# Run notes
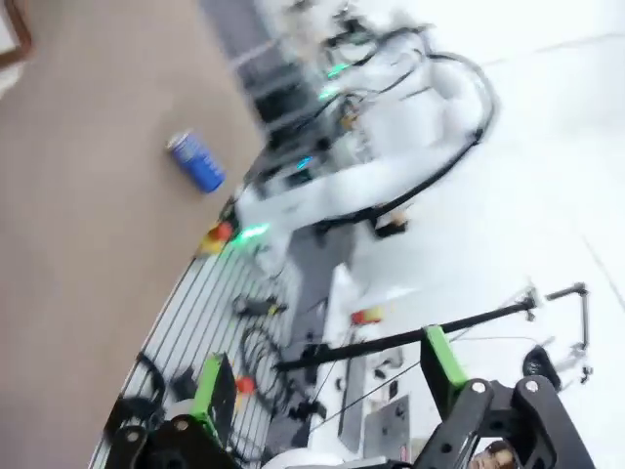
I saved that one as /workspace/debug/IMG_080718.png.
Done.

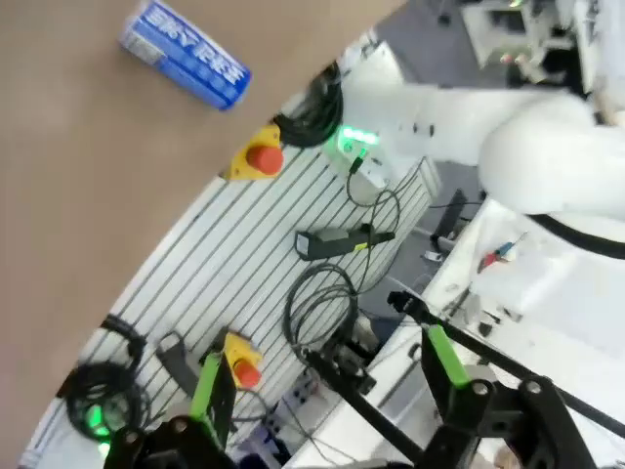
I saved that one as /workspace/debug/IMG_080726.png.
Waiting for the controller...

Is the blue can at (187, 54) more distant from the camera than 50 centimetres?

No

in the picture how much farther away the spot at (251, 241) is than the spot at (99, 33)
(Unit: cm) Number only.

33.4

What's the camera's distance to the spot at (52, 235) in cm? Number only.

28.3

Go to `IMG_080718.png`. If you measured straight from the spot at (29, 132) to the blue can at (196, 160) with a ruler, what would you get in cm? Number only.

34.1

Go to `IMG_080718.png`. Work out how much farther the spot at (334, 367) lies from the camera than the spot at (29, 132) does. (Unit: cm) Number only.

74.4

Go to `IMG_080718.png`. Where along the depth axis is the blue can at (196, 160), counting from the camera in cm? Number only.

66.2

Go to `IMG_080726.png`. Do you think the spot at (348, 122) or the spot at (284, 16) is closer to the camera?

spot at (284, 16)

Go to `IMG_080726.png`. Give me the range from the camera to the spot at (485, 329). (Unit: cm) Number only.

107.0

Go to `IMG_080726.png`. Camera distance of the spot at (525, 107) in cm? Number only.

34.6

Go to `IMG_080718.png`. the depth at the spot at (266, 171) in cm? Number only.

300.9

